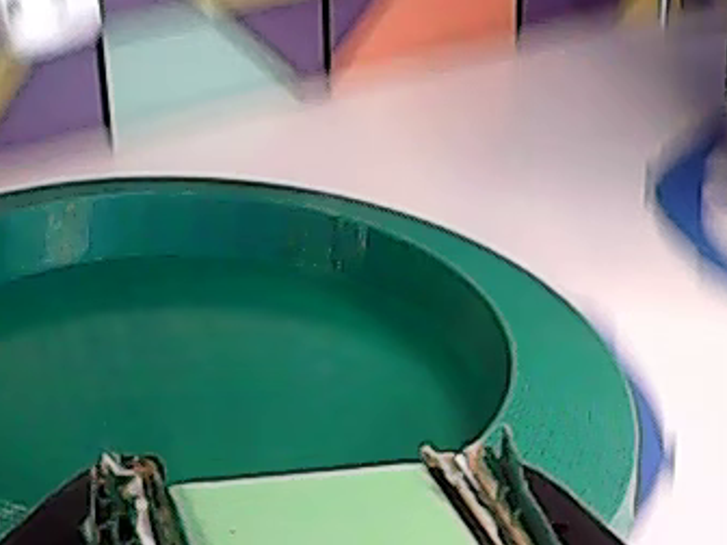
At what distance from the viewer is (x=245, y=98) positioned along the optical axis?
314 mm

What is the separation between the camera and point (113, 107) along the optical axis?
301 millimetres

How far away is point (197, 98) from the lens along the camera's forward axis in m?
0.309

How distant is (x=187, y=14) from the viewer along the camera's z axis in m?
0.301

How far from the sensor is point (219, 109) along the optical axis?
0.311m

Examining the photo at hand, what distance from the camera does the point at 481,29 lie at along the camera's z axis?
0.341m

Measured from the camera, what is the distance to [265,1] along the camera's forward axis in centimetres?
30.9

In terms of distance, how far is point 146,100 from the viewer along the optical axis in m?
0.304

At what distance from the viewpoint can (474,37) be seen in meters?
0.341
